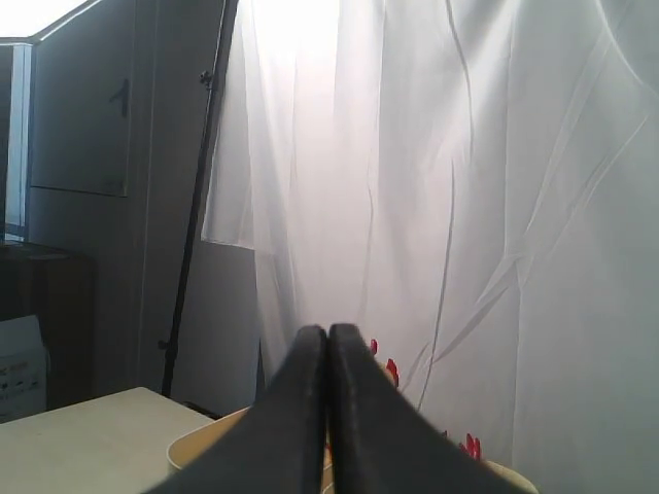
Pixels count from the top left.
When you look at this picture and think about how far things are from the camera, which would you say is nearer, pixel 257,352 or pixel 462,369? -> pixel 462,369
Is pixel 186,426 at less than 1.4 m from the camera? -> yes
How much distance separates the camera from pixel 291,309? No need to be exact. -> 1.17 m
